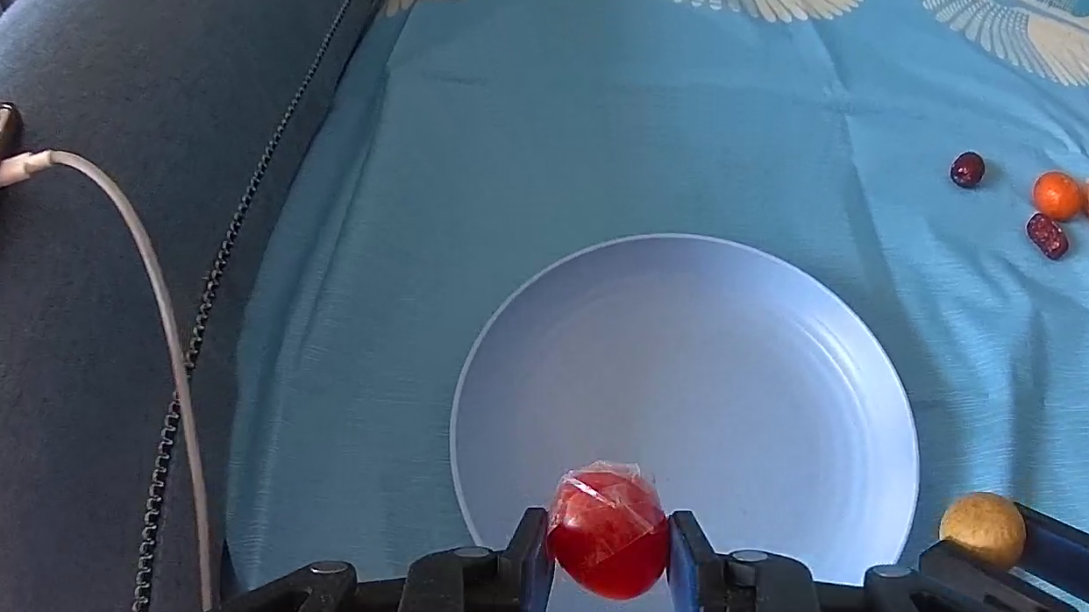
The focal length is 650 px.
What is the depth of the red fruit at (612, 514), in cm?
14.8
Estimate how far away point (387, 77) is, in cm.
37.7
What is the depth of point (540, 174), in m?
0.350
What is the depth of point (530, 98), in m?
0.382
